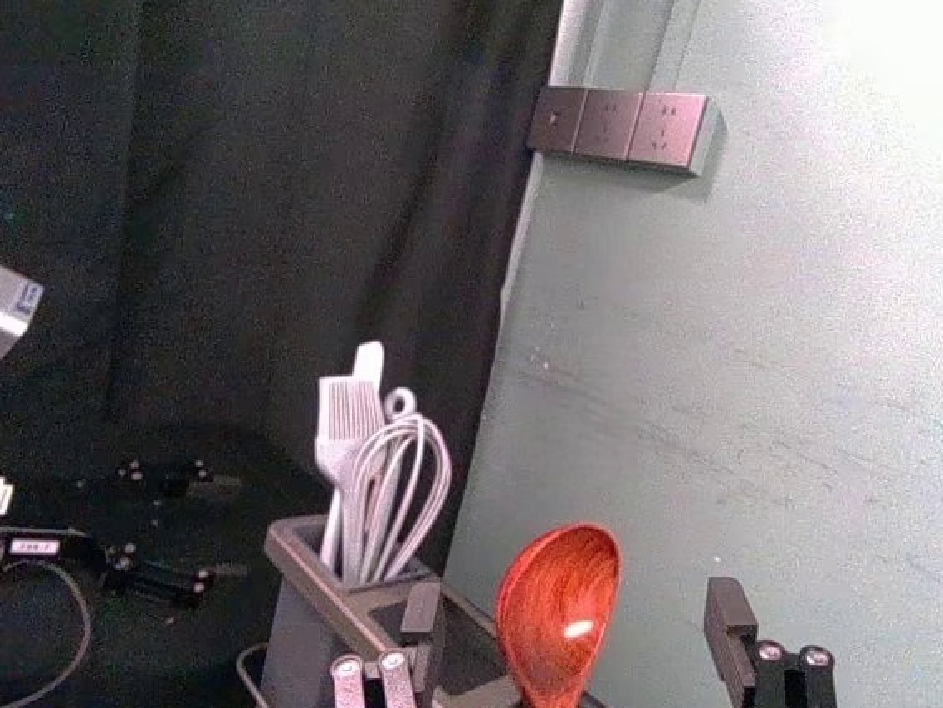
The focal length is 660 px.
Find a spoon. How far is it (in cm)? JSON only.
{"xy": [558, 587], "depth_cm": 26.1}
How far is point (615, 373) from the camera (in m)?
0.880
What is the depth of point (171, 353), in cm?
79.6
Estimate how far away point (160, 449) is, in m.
0.770
